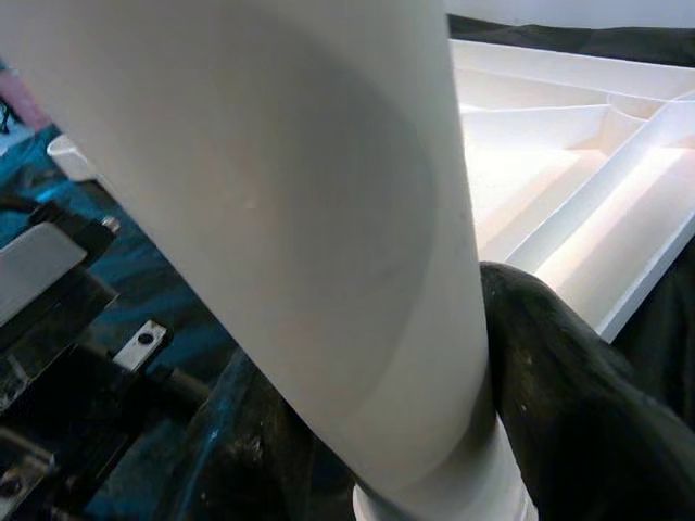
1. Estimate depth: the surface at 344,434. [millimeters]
approx. 63 millimeters
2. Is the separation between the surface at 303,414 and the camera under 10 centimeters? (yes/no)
yes
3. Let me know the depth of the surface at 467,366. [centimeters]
approx. 6.4 centimeters
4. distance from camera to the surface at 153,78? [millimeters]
approx. 44 millimeters
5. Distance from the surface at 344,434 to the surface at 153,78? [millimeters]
approx. 51 millimeters
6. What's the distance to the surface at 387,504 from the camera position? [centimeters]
approx. 7.4 centimeters
